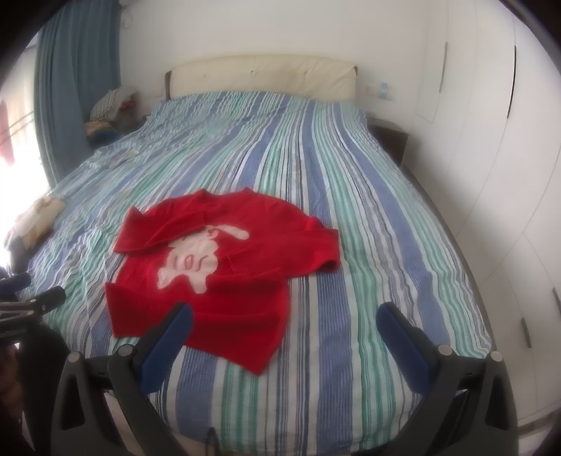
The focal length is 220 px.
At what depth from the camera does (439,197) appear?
1.286 m

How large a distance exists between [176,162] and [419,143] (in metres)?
1.901

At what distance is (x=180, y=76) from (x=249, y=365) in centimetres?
222.8

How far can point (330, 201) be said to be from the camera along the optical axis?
562 millimetres

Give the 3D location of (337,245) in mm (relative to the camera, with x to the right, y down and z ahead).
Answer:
(111, 8, 433)

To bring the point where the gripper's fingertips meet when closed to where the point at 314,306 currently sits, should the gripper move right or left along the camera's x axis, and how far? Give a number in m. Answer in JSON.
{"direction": "right", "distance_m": 0.052}

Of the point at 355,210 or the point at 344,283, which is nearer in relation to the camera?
the point at 344,283

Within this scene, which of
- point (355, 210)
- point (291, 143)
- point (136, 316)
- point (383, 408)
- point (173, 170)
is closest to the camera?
point (383, 408)

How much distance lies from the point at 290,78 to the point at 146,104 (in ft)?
5.288

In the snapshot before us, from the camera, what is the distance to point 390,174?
68.9cm

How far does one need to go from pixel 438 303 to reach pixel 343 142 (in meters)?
0.840

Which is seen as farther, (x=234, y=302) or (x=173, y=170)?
(x=173, y=170)

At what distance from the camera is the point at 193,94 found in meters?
1.454

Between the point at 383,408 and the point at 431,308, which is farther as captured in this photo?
the point at 431,308

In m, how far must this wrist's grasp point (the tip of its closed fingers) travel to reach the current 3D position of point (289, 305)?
0.210

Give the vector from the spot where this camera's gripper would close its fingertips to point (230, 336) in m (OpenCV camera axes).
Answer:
(-0.079, 0.108, 0.170)

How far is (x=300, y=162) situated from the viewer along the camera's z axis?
28.56 inches

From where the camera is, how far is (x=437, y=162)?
1283 millimetres

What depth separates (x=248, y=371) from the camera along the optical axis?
26.7 centimetres

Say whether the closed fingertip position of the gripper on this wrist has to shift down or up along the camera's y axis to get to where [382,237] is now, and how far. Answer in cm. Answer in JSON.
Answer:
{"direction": "up", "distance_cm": 4.6}

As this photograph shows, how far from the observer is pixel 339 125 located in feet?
3.795

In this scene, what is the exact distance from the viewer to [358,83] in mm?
1452

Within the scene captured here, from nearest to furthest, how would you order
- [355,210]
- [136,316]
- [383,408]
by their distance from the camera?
[383,408]
[136,316]
[355,210]

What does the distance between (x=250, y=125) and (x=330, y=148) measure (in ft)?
1.959

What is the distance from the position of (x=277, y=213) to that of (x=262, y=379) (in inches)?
14.17

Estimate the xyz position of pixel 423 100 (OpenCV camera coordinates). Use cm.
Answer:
(126.5, -125.8, 132.1)

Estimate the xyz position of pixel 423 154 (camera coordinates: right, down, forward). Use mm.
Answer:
(1219, -748, 1477)
